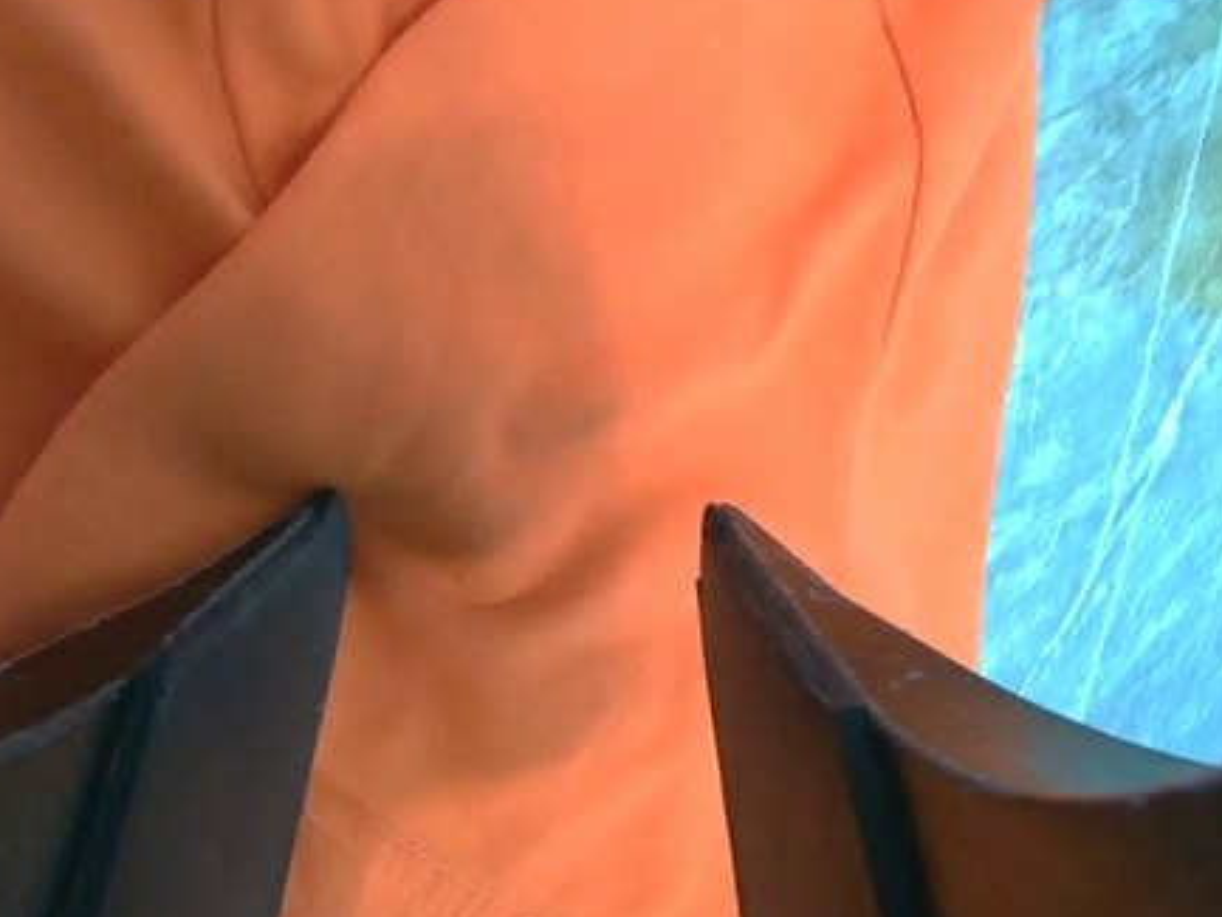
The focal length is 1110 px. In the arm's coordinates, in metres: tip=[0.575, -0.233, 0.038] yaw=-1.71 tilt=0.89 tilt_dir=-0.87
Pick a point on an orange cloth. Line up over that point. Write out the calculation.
Orange cloth: pixel (484, 119)
Spot straight below the gripper: (474, 505)
Error right in the image ≈ 0.001 m
Error up in the image ≈ 0.054 m
Image right, in the arm's axes = (cos(yaw), sin(yaw)) = (cos(-1.71), sin(-1.71)) = (-0.139, -0.990)
Image up, in the arm's axes = (-sin(yaw), cos(yaw)) = (0.990, -0.139)
Move = error right × image right + error up × image up = 0.001 × (-0.139, -0.990) + 0.054 × (0.990, -0.139) = (0.053, -0.008) m
New position = tip + move = (0.575, -0.233) + (0.053, -0.008) = (0.628, -0.241) m
Distance to move = √(0.053² + (-0.008)²) = 0.054 m
Already lined up (within 0.02 m)? 0.054 ≥ 0.02, so no
